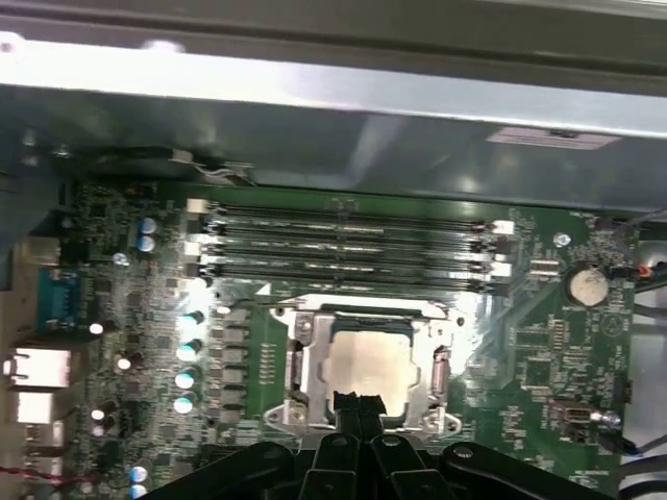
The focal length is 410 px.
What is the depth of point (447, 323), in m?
0.215
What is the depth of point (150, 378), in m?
0.213
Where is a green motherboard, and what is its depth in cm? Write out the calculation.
Position in the image: (210, 285)
Edges: (100, 339), (628, 334)
Apparent size = sqrt((628 - 100)**2 + (339 - 334)**2) = 528 px
Physical size ~ 28.3 cm
Distance = focal length * physical size / apparent size = 410 * 28.3 / 528 = 22.0 cm
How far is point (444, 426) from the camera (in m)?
0.218
